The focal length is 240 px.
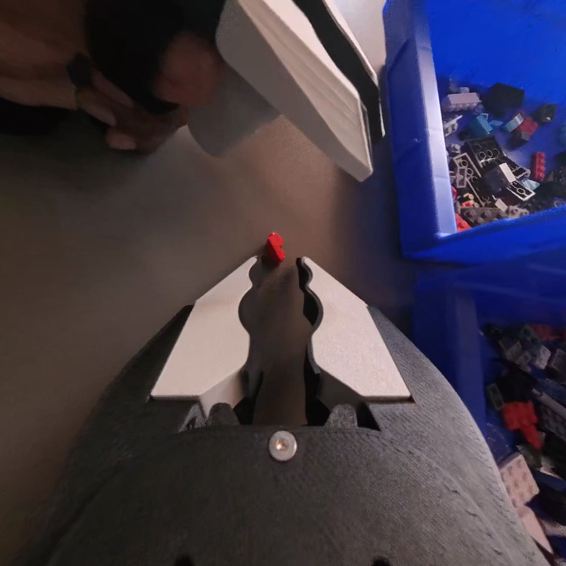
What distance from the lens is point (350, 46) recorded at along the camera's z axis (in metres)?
0.099

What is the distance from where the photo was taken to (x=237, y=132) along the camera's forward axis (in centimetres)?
9.4

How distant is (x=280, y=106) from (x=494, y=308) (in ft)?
0.554

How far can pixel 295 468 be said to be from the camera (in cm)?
4.7

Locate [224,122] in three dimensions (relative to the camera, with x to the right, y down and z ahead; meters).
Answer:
(-0.023, -0.063, 0.093)

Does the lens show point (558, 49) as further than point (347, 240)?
Yes

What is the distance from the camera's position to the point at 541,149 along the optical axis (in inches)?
8.89

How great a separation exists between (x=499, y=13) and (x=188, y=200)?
0.274 m

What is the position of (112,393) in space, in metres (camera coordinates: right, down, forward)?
(-0.045, 0.029, 0.063)

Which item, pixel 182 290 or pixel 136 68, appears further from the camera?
pixel 182 290

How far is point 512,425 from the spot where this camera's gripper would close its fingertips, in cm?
18.9

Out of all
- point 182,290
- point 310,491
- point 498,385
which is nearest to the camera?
point 310,491

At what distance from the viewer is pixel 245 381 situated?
0.238ft

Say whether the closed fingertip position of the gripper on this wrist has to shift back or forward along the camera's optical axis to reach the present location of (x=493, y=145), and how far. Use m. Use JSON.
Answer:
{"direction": "forward", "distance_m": 0.052}

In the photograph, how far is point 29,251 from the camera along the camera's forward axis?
13.1 centimetres

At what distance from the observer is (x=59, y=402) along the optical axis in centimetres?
12.0

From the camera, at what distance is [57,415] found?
11.9 centimetres

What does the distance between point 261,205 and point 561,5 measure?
0.890ft

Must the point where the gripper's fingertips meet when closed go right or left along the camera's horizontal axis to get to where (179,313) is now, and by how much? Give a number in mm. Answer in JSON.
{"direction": "left", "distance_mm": 38}

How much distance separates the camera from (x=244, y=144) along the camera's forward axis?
0.170 m

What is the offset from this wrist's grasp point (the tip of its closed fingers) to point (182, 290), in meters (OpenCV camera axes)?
(-0.059, 0.019, -0.010)

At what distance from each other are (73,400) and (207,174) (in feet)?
0.490

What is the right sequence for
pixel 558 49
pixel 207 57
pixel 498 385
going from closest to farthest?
pixel 207 57 → pixel 498 385 → pixel 558 49

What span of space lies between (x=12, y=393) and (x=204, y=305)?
11.4 cm

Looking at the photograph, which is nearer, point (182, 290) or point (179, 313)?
point (179, 313)

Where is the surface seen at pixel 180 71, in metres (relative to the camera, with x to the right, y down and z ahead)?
(-0.032, -0.067, 0.075)

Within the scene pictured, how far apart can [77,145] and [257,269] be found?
0.137 metres
